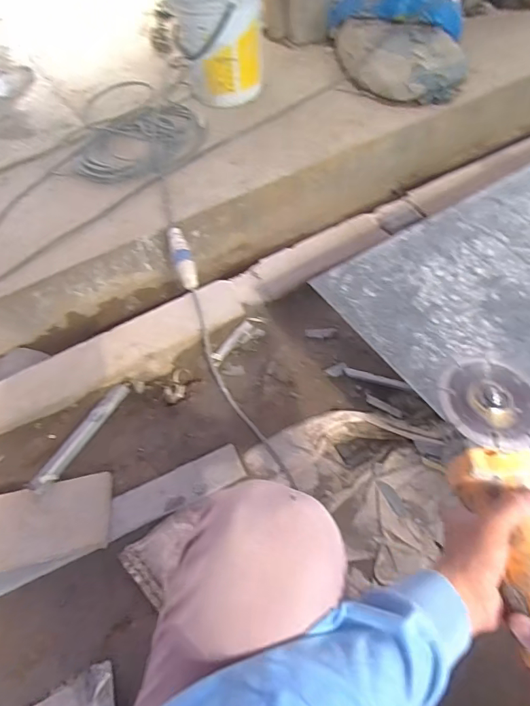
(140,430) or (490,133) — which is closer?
(140,430)

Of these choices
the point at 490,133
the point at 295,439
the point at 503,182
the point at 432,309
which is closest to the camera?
the point at 432,309

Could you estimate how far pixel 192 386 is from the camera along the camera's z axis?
1012 mm

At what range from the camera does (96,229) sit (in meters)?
1.314

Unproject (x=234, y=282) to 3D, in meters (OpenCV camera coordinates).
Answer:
(-0.077, -0.177, 1.094)

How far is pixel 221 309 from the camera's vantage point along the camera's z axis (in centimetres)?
105.3

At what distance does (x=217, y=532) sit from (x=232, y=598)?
0.048 metres

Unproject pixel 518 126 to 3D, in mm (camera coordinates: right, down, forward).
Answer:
(1038, -927, 1796)

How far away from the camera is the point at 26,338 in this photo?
1.305m

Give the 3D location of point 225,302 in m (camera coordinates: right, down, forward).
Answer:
(-0.095, -0.123, 1.063)

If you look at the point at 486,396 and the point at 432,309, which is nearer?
the point at 486,396

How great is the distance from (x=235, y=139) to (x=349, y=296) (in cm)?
98.3

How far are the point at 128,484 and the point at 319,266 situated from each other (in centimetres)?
66.4

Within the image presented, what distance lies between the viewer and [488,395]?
1.403 ft

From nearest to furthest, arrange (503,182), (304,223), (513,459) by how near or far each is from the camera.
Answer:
(513,459)
(503,182)
(304,223)

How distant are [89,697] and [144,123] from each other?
157.1cm

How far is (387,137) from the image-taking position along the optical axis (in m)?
1.455

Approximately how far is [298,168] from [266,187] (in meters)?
0.118

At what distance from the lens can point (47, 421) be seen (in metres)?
0.952

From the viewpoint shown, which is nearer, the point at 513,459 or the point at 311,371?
the point at 513,459

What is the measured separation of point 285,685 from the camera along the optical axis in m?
0.272

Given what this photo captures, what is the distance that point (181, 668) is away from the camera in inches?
12.19

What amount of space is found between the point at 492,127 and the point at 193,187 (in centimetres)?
124.6
